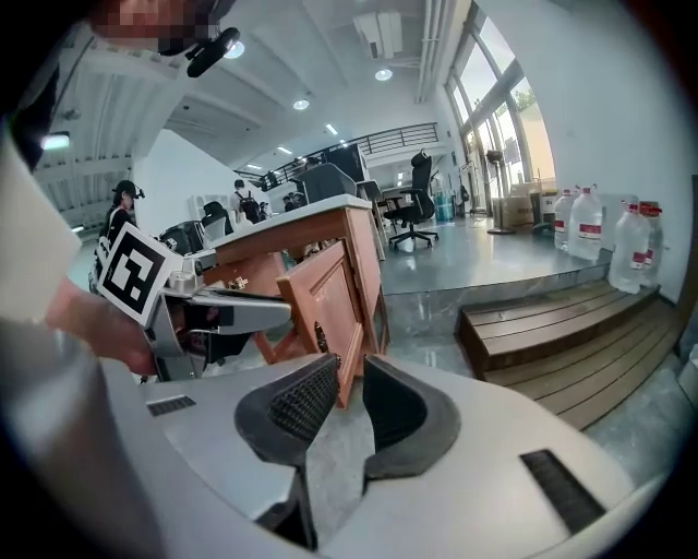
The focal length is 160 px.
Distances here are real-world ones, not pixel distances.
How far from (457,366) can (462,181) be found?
211.53 inches

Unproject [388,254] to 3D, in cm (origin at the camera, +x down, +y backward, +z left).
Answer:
(-18.8, -171.9, -40.0)

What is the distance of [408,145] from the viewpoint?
15.645 ft

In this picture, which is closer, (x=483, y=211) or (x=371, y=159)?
(x=483, y=211)

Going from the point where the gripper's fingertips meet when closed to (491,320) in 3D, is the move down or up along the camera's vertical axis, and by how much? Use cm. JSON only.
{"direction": "down", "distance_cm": 16.9}

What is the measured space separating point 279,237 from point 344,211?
0.720 feet

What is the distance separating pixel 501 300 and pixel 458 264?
1.371 feet

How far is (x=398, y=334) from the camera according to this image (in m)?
0.96

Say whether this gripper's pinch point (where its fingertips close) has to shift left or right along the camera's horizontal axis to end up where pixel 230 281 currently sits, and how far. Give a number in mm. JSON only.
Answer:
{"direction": "left", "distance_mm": 497}

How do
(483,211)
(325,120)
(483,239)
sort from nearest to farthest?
(483,239) < (483,211) < (325,120)

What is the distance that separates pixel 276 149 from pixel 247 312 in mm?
8459

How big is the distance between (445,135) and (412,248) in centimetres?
529.9

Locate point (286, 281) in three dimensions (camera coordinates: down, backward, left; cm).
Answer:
(0.9, -17.1, 7.0)

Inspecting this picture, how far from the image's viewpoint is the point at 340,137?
533.7 centimetres

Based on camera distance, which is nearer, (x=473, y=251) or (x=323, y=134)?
(x=473, y=251)

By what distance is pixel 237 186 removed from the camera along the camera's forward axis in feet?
8.03

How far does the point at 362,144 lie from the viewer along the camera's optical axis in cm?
529.0

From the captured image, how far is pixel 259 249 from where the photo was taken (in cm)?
51.2

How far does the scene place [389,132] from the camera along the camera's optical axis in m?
4.86

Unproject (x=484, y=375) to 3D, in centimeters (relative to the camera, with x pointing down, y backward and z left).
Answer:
(40.7, -48.3, -53.0)

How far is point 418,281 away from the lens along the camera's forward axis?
0.97m

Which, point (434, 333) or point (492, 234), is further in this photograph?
point (492, 234)

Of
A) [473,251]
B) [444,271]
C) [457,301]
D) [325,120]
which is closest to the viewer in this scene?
[457,301]

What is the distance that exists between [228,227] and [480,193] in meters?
5.61

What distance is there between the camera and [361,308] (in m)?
0.48

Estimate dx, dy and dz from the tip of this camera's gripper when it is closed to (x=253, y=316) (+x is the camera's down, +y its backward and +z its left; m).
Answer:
(-0.010, -0.041, 0.091)

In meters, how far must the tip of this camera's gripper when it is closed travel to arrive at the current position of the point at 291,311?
0.10
